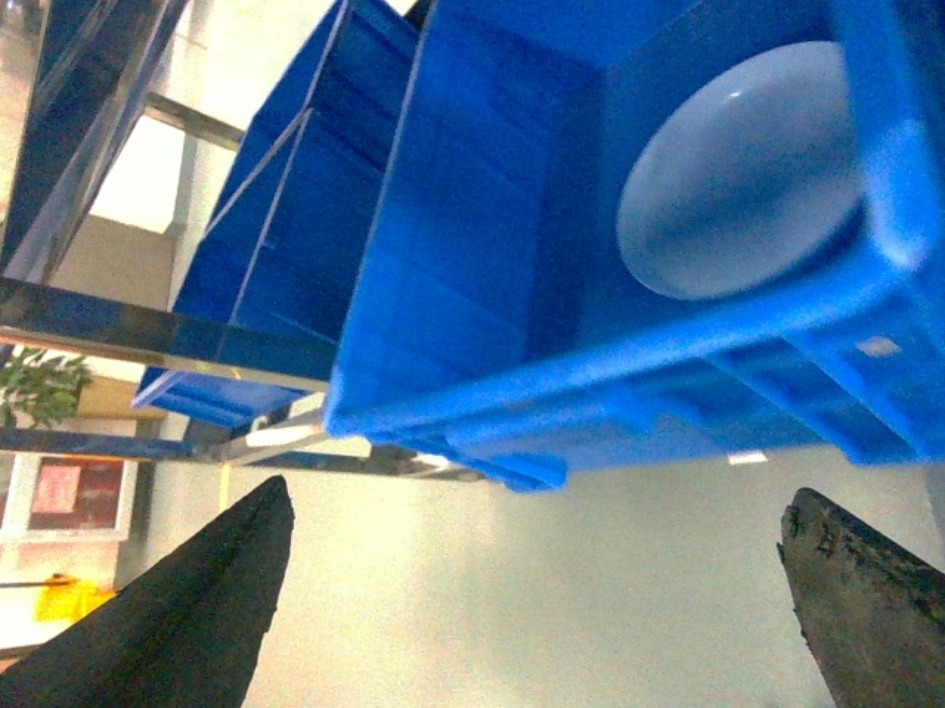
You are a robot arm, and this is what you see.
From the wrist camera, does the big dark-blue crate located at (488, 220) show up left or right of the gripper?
left
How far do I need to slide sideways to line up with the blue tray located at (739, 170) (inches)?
6.5 inches to the right
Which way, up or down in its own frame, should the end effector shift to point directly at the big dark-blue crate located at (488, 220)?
down
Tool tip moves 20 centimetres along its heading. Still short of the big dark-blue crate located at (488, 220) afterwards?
yes
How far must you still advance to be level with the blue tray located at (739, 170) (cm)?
around 35.2 centimetres
